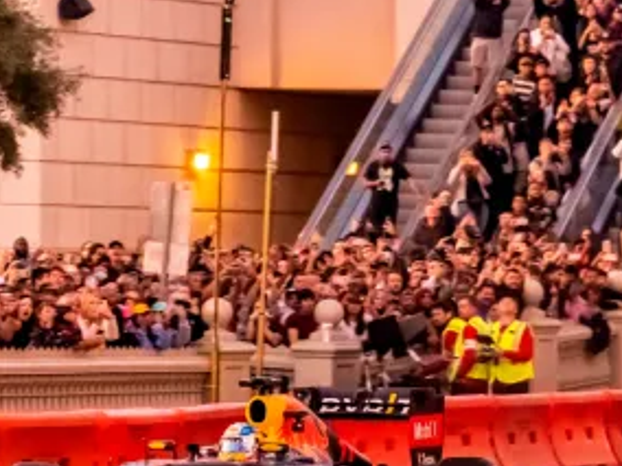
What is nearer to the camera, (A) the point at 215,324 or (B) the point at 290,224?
(A) the point at 215,324

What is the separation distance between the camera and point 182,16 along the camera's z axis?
52.1m

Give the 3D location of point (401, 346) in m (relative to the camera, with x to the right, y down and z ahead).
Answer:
(0.80, 1.01, 33.77)

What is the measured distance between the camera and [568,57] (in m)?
44.3

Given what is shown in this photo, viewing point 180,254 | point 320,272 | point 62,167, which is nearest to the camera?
point 180,254

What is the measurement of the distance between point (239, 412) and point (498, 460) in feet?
11.6

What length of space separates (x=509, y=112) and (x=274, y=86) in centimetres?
1034

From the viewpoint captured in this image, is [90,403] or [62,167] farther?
[62,167]

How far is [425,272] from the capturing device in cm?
3819

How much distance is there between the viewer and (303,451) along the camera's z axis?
21.8m

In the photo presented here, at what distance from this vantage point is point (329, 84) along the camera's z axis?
53300mm

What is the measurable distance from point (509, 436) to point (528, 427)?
484 millimetres

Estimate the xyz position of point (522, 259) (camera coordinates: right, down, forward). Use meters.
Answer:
(2.18, 0.27, 39.44)

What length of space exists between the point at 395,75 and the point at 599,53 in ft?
13.1

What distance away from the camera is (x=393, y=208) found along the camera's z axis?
4457 centimetres

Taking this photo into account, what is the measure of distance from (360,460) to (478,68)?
23.9 metres

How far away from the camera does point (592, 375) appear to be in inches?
1525

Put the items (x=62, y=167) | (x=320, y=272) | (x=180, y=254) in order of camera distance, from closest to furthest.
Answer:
1. (x=180, y=254)
2. (x=320, y=272)
3. (x=62, y=167)

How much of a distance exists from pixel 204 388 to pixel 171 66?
18.4 metres

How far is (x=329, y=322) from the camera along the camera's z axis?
113 feet

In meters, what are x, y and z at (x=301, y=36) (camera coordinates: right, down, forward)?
(-0.14, -2.76, 53.59)

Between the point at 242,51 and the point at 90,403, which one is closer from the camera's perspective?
the point at 90,403

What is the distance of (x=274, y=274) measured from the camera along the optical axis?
129ft
